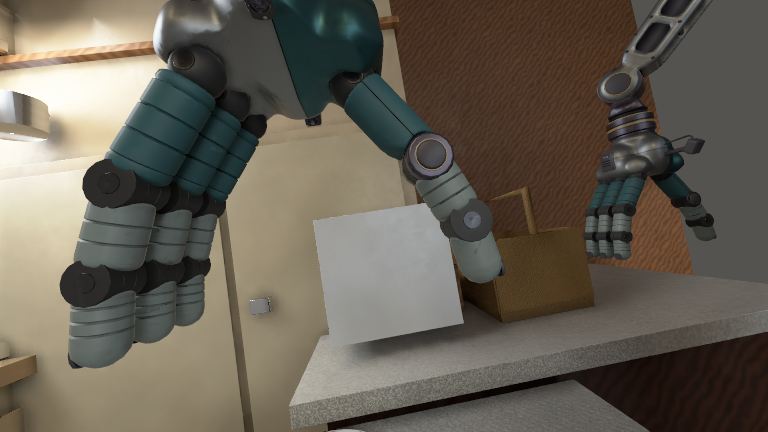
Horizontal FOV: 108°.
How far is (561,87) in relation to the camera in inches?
61.67

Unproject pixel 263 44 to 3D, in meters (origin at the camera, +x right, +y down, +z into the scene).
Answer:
(-0.077, -0.110, 0.182)

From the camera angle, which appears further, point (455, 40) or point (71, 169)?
point (455, 40)

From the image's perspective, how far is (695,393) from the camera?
0.71 m

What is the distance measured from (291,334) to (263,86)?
3.232 feet

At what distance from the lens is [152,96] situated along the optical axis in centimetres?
15.9

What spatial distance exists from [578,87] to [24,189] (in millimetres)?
2485

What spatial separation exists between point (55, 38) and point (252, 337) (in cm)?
147.3

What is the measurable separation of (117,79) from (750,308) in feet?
7.24

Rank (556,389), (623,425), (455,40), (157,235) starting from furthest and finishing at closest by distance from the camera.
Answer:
1. (455,40)
2. (556,389)
3. (623,425)
4. (157,235)

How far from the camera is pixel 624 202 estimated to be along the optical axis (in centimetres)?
57.9

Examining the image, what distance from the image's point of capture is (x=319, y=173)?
106.0cm

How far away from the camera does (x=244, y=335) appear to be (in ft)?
3.28

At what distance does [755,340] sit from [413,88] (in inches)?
59.11

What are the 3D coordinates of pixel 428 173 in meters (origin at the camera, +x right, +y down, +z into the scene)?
(0.031, -0.030, 0.199)

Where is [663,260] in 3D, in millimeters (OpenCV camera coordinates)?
(1504, 239, 1526)

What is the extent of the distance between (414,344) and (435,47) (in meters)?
1.49

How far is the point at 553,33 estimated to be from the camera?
1.59 meters

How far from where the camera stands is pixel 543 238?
2.880ft

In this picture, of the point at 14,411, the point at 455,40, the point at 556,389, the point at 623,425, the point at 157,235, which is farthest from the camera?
the point at 455,40

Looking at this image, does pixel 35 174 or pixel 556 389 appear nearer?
pixel 556 389

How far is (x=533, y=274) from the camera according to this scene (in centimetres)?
86.7
